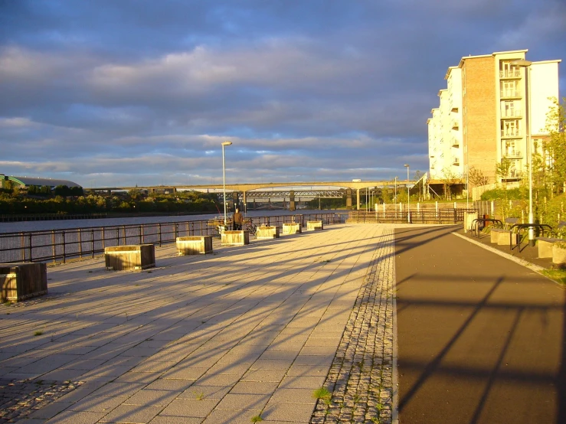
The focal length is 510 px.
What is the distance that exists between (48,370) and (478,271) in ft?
33.1

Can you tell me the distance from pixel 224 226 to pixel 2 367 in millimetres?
21828

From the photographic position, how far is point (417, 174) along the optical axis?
7875 centimetres

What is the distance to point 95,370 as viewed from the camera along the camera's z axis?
5.37m

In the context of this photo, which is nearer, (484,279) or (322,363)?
(322,363)

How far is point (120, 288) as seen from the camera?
1077 cm

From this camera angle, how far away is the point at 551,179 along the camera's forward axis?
680 inches

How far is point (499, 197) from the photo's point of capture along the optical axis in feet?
89.5

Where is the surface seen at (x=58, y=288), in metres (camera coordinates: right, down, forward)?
(-4.79, 1.63, 10.94)

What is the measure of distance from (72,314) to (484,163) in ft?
189

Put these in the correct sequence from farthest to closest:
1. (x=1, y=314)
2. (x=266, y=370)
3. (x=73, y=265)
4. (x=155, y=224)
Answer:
(x=155, y=224)
(x=73, y=265)
(x=1, y=314)
(x=266, y=370)

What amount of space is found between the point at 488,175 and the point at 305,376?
58.6 meters

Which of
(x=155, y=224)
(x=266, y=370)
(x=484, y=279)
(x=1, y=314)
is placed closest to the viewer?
(x=266, y=370)

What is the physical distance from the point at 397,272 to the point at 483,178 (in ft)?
161

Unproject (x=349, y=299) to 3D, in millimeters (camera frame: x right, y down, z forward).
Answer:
(1194, 1571, 9188)

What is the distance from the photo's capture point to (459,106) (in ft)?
210

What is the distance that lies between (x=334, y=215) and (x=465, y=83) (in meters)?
23.4

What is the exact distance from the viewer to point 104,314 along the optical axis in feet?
26.6

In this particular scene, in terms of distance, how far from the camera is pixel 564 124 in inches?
639

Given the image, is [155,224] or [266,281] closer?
[266,281]

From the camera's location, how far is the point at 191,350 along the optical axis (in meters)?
6.02

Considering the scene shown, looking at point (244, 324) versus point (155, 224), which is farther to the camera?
point (155, 224)

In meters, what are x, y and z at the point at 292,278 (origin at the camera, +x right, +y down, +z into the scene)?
(0.23, 1.56, 11.91)
